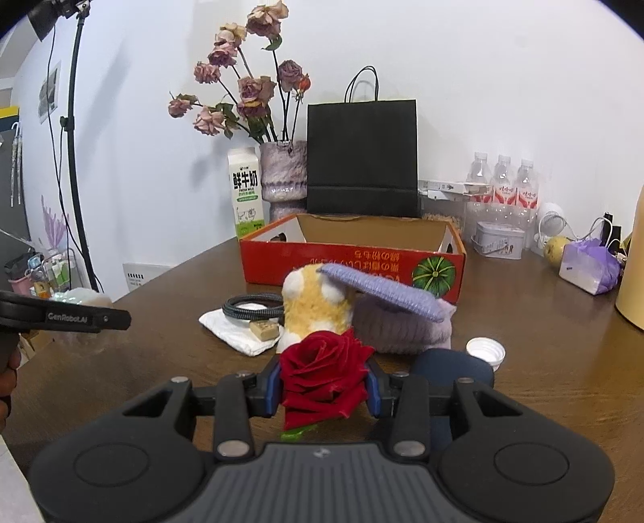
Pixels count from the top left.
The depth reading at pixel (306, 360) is 130 millimetres.
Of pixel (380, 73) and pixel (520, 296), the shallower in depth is pixel (520, 296).
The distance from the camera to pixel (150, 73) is 771 millimetres.
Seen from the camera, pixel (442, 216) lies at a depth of 622 millimetres.
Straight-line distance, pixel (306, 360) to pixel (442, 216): 597 millimetres.
